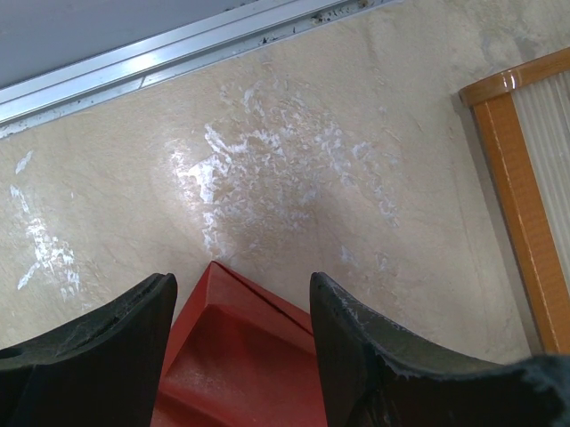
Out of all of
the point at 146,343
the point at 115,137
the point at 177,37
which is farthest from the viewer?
the point at 177,37

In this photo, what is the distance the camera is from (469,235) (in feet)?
0.800

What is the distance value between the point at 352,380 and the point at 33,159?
20.5 cm

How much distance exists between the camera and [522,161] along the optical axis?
22.2 centimetres

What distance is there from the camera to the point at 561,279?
0.234 meters

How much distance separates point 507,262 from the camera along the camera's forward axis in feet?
0.816

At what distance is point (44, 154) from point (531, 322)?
31.2 cm

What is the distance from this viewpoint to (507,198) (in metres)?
0.227

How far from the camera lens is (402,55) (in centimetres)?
23.2

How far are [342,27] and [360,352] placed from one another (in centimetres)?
20.1

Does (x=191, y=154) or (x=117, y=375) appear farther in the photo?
(x=191, y=154)

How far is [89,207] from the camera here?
0.681 feet

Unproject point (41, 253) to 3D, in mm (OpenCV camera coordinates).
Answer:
(-137, 23, 204)

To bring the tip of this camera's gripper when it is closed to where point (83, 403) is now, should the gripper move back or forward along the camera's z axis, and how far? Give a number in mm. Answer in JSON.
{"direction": "back", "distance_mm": 79}

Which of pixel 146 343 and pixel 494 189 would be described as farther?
pixel 494 189

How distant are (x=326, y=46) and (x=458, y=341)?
0.197 m

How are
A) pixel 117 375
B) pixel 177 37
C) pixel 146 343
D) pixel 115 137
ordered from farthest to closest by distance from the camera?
pixel 177 37
pixel 115 137
pixel 146 343
pixel 117 375

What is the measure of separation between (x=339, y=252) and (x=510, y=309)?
118 mm

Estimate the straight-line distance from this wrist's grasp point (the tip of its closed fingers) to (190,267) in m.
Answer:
0.080

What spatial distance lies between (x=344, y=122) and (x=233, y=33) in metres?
0.090

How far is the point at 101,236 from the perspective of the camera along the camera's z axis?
8.24 inches

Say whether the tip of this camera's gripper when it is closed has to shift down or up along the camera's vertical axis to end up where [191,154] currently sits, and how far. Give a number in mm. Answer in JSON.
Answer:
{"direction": "up", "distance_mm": 59}

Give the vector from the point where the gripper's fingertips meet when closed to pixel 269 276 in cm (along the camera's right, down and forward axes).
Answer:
(0.8, 1.1, 7.8)

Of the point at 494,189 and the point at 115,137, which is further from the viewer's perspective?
the point at 494,189

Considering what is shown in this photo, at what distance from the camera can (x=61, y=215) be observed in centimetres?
20.5

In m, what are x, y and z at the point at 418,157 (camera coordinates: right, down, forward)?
(0.079, -0.033, 0.236)

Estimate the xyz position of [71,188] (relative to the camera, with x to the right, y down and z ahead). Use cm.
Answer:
(-11.9, -1.4, 20.6)
